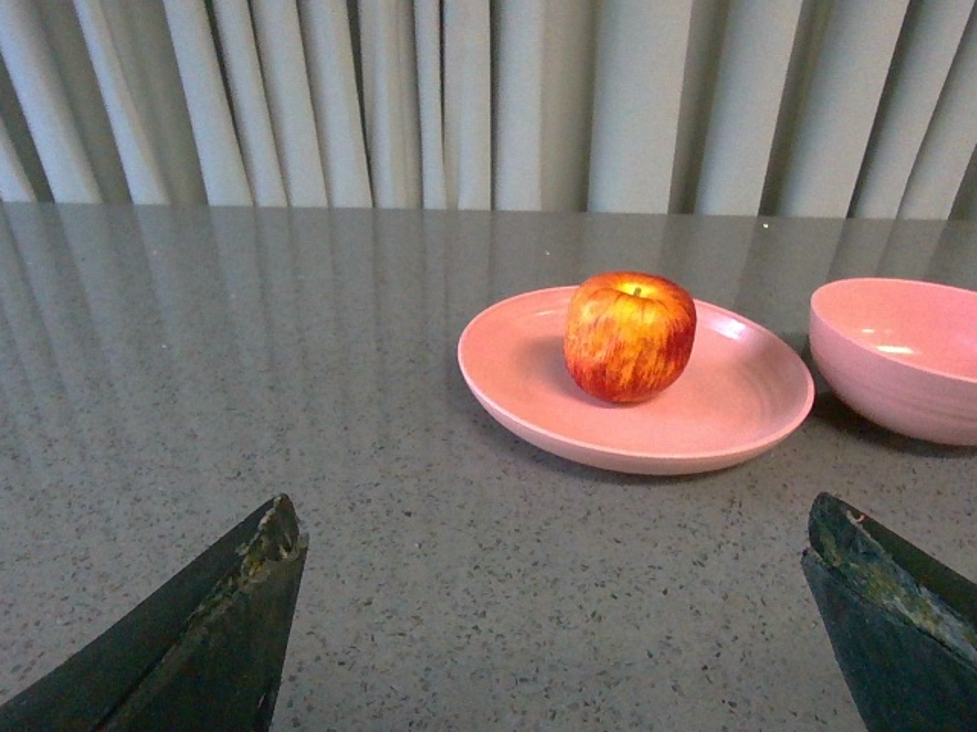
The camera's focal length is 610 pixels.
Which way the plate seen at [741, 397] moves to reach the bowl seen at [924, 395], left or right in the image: right.
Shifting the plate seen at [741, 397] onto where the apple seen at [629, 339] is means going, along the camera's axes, 0.07m to the left, 0.03m up and 0.04m back.
